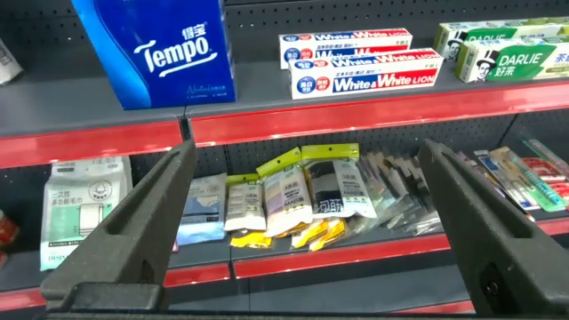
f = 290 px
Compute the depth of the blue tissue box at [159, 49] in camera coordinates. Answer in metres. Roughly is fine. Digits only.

0.35

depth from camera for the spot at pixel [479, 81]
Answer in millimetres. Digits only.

423

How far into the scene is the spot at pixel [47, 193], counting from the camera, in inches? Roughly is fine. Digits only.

27

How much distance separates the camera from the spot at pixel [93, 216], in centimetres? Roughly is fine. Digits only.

69

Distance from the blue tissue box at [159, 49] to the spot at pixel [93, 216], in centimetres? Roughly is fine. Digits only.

52

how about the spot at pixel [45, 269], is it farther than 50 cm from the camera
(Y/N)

Y

